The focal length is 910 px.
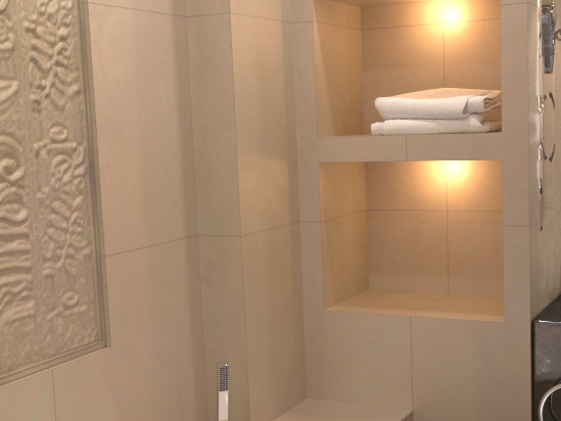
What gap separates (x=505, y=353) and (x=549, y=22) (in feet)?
3.32

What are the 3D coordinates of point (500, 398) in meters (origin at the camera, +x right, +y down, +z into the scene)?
(0.67, 0.57, 2.71)

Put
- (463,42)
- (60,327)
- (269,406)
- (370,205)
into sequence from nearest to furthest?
(60,327)
(269,406)
(463,42)
(370,205)

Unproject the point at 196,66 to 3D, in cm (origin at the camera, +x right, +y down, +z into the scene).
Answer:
(-24, -42, 267)

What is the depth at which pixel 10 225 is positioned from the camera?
2123mm

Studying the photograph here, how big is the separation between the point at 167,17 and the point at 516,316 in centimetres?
134

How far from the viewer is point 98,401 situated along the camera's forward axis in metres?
2.35

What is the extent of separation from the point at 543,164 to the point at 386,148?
0.48 meters

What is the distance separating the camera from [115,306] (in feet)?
7.89

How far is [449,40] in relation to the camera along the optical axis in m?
3.06

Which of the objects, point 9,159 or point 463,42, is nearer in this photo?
point 9,159

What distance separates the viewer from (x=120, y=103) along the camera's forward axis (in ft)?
7.92

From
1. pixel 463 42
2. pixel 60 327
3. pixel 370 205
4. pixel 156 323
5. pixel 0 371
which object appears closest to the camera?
pixel 0 371

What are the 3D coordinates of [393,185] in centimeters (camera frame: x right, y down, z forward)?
(40, -9, 321)

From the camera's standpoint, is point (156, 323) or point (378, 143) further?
point (378, 143)

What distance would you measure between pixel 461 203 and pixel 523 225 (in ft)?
1.59

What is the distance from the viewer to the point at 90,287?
2.36 metres

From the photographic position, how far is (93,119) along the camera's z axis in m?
2.34

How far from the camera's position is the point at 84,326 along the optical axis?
2337 millimetres

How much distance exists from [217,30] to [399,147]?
65 centimetres

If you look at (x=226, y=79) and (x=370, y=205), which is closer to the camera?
(x=226, y=79)

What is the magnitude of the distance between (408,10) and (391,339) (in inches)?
44.6

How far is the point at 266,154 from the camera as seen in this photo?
2.79 metres
